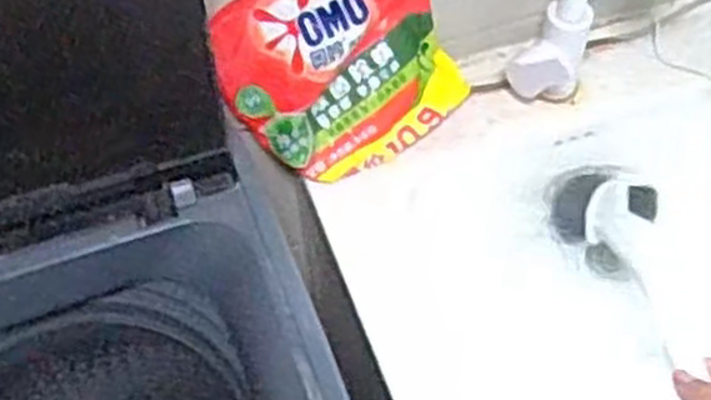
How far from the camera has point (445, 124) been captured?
3.534ft

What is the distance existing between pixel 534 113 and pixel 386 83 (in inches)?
7.52

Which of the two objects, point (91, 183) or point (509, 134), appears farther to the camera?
point (509, 134)

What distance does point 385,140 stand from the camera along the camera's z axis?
101.4cm

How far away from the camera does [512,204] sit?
1074 mm

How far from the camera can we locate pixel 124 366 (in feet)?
4.141

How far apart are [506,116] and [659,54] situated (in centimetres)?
20.6

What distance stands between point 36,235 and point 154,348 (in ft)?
1.489

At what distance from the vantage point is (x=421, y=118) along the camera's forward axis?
1.023m

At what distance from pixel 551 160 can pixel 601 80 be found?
0.114 metres

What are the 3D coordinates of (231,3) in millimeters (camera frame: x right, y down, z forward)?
(-117, -186, 906)

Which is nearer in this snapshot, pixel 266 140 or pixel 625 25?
pixel 266 140

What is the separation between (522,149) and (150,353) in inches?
22.03

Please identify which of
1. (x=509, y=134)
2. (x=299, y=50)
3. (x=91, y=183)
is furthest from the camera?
(x=509, y=134)

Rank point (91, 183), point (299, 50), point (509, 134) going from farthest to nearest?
point (509, 134)
point (299, 50)
point (91, 183)

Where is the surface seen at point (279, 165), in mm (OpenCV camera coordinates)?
(-79, -36, 1004)

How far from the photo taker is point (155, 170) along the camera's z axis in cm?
85.4

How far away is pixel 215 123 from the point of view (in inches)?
33.41

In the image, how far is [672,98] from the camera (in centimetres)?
110.6

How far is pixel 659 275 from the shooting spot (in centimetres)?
105.8

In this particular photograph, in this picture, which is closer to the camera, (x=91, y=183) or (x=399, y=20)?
(x=91, y=183)

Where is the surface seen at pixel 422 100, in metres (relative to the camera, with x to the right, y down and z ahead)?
(0.071, -0.105, 1.021)

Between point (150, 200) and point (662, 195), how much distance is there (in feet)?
1.895
